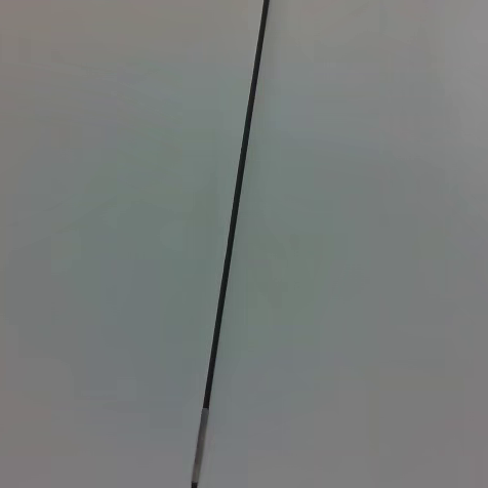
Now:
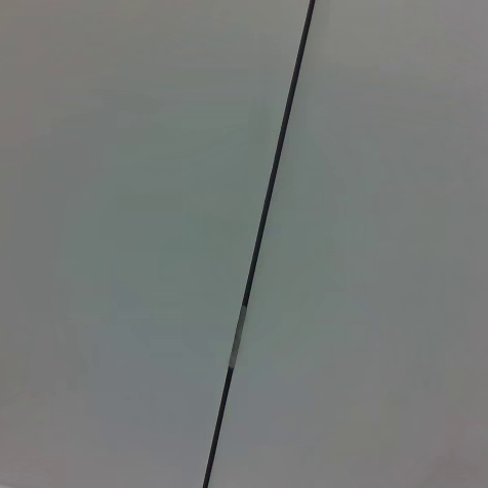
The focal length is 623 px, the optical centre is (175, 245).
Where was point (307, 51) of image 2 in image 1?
[253, 126]
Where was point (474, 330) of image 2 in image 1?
[459, 417]
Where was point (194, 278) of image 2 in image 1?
[147, 381]
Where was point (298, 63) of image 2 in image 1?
[245, 138]
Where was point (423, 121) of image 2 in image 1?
[383, 193]
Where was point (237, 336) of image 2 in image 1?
[200, 445]
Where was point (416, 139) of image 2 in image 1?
[377, 213]
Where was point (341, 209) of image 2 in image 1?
[304, 292]
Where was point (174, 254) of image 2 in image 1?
[123, 355]
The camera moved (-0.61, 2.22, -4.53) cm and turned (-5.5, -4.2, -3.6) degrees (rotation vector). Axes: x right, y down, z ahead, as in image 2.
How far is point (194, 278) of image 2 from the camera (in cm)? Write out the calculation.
In image 1: (147, 381)
Lens distortion: small
Without the rotation = (147, 381) rotated by (5.5, 4.2, 3.6) degrees = (186, 319)
Parallax in y = 319 − 278 = 41 px
Pixels from centre = 319 − 245 = 74 px
Depth = (focal length × move down − pixels from centre × move ahead) ÷ parallax = (623 × 2.22 − 74 × (-4.53)) ÷ 41 = (1383.06 − (-335.22)) ÷ 41 = 1718.28 ÷ 41 = 41.9 cm
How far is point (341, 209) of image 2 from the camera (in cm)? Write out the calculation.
In image 1: (304, 292)
Lens distortion: small
Without the rotation = (304, 292) rotated by (5.5, 4.2, 3.6) degrees = (351, 242)
Parallax in y = 242 − 209 = 33 px
Pixels from centre = 242 − 245 = -3 px
Depth = (focal length × move down − pixels from centre × move ahead) ÷ parallax = (623 × 2.22 − (-3) × (-4.53)) ÷ 33 = (1383.06 − 13.59) ÷ 33 = 1369.47 ÷ 33 = 41.5 cm
